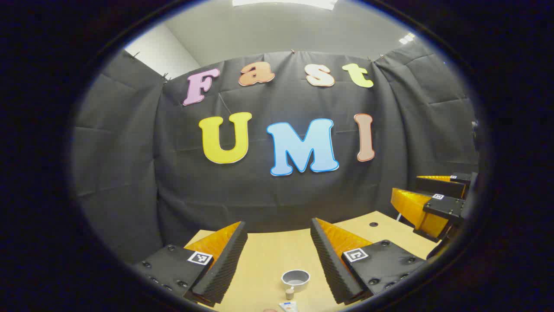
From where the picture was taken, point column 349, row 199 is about 822 millimetres away.
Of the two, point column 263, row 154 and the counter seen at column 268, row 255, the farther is point column 263, row 154.
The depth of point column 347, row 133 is 831 millimetres.
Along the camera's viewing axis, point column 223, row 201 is 843 millimetres out.
